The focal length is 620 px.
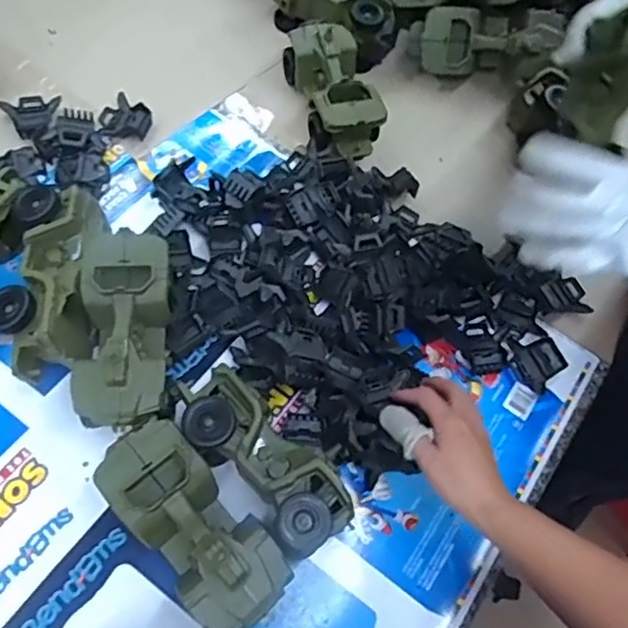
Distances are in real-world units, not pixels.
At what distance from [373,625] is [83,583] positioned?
0.25m

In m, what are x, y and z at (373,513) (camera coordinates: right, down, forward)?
(0.056, 0.185, 0.577)

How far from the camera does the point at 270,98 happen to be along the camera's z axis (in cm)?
78.5

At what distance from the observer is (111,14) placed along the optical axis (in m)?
0.83

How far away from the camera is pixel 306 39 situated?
2.447 ft

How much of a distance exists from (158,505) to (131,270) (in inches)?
8.52

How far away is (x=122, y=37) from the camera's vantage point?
0.81 metres

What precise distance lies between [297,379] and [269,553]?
157 mm

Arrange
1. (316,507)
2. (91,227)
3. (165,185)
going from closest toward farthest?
(316,507) < (91,227) < (165,185)

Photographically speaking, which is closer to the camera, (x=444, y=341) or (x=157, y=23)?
(x=444, y=341)

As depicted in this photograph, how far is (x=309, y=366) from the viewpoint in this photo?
0.58m

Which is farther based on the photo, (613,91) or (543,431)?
(543,431)

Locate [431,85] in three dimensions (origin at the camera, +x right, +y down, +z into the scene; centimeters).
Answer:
(15.5, -30.4, 82.6)

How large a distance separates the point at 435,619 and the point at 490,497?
0.15 metres

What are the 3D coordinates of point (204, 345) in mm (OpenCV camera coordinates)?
(-110, 32, 627)

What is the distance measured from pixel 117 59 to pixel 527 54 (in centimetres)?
51.6

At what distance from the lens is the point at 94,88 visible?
29.96 inches

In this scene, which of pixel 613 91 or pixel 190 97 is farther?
pixel 190 97

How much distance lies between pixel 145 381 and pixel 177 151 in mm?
308

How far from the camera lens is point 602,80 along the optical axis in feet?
1.77

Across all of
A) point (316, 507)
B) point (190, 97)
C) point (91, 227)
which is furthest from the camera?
point (190, 97)

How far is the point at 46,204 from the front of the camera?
0.59 m

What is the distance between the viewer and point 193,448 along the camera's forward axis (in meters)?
0.52
